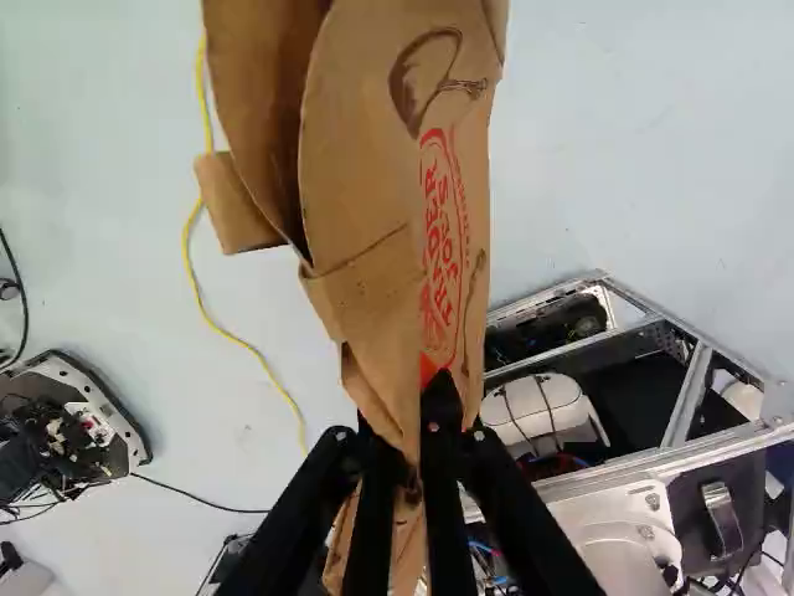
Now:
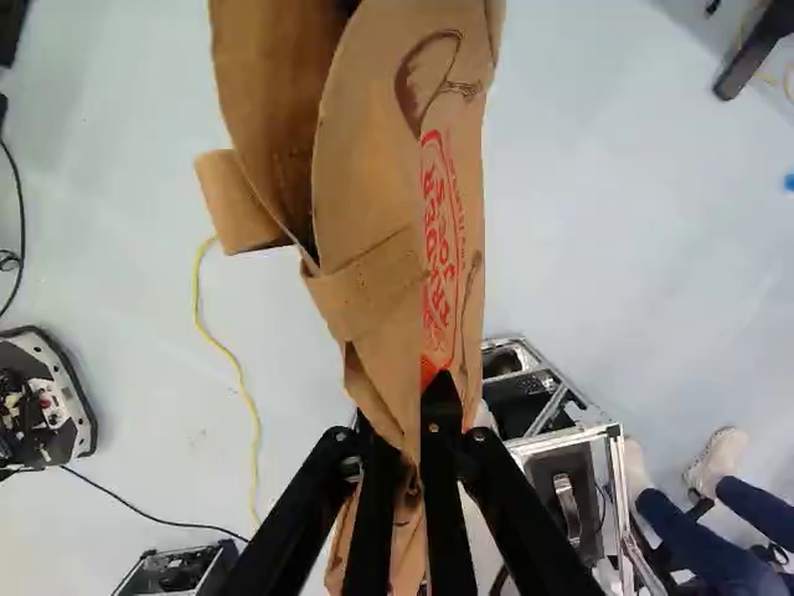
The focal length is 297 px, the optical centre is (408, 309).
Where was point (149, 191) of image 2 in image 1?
[108, 175]
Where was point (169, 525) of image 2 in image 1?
[241, 513]
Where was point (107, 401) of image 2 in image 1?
[148, 410]
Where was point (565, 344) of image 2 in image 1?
[662, 274]
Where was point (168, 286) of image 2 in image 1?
[164, 283]
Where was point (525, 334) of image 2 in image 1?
[607, 271]
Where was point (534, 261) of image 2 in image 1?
[613, 163]
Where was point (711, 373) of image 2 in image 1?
out of view
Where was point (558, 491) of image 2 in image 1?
[710, 502]
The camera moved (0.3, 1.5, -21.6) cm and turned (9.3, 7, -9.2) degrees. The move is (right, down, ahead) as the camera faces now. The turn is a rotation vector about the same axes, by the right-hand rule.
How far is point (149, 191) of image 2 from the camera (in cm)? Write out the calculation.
Match in image 1: (108, 175)
Lens distortion: too large to triangulate
Depth by eye ≈ 94.2 cm
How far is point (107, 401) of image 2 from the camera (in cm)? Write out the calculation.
Match in image 1: (148, 410)
Lens distortion: too large to triangulate
Depth by eye ≈ 113.5 cm
